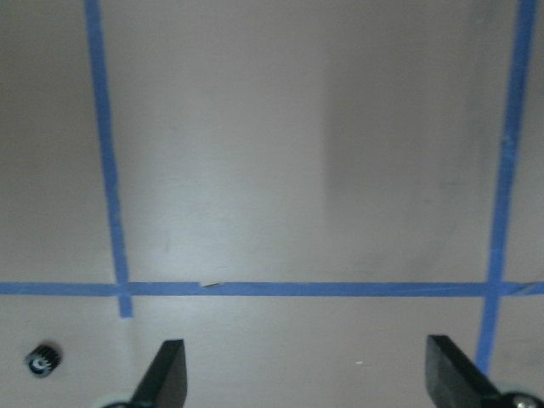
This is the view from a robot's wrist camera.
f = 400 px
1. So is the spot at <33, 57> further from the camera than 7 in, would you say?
yep
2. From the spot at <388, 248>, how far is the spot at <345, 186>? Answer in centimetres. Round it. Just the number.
5
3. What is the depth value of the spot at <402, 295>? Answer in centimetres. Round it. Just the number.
26
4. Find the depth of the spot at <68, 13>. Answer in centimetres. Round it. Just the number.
23
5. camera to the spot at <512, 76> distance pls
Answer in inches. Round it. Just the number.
9
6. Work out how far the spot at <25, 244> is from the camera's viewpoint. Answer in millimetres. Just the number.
275
